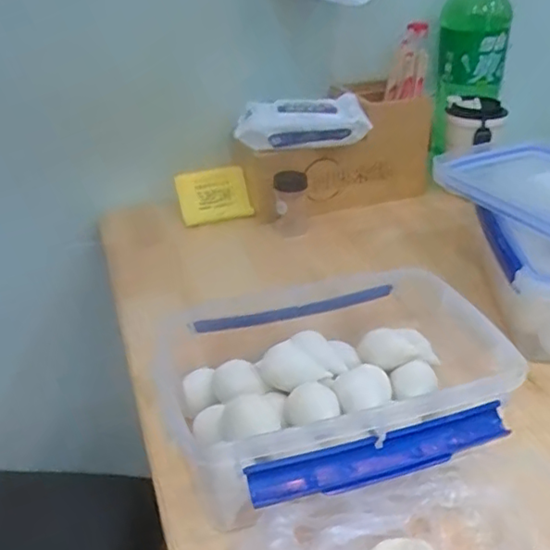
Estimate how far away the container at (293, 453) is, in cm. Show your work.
Edge pixels: (169, 434), (497, 327)
True size ≈ 27.4 cm
Size in the image = √((497 − 169)² + (434 − 327)²) = 345 px
Focal length ≈ 600 px
Depth = focal length × true size ÷ size in the image = 600 × 27.4 ÷ 345 = 47.7 cm
